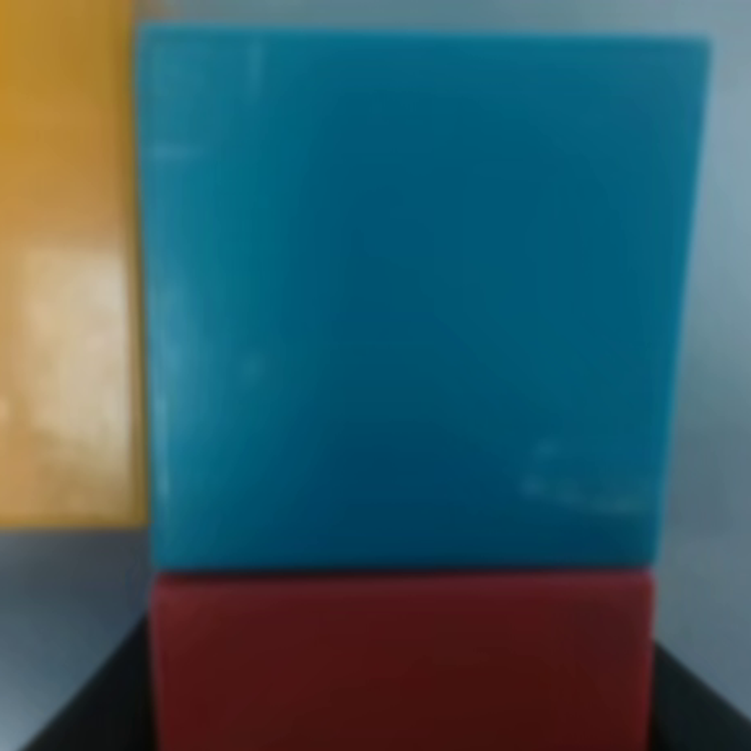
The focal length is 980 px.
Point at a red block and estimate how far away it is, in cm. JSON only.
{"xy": [403, 675], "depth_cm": 8.4}
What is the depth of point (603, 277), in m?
0.08
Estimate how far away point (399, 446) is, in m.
0.08
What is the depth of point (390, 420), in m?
0.08
